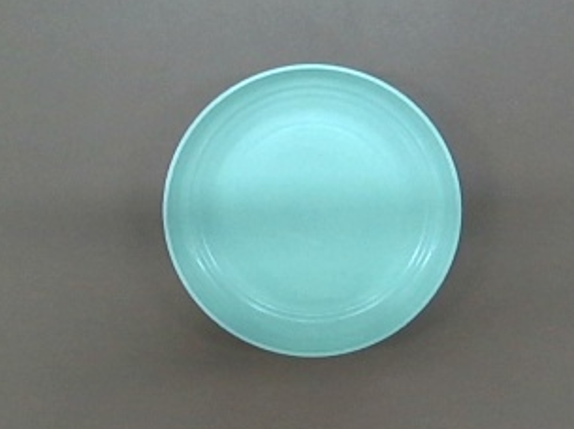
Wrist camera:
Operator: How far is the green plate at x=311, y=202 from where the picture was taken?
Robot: ~50.2 centimeters
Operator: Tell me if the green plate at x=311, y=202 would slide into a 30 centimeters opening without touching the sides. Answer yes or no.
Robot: Yes
